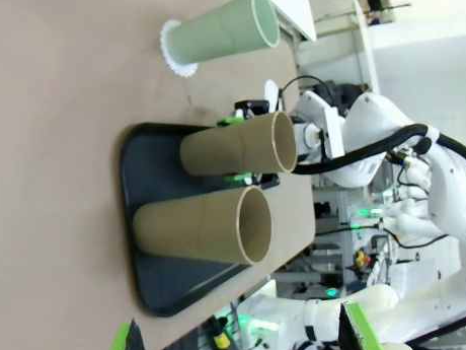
What is the longest measurement of the tan cup at (x=223, y=226)?
=> 166 mm
120 mm of clearance, enough for the tan cup at (x=223, y=226)? True or false?
=> True
Which has the larger distance to the camera, the green cup at (x=243, y=26) or the tan cup at (x=223, y=226)?
=> The green cup
What's the range from the camera to the white coaster at (x=184, y=70)?
=> 578 mm
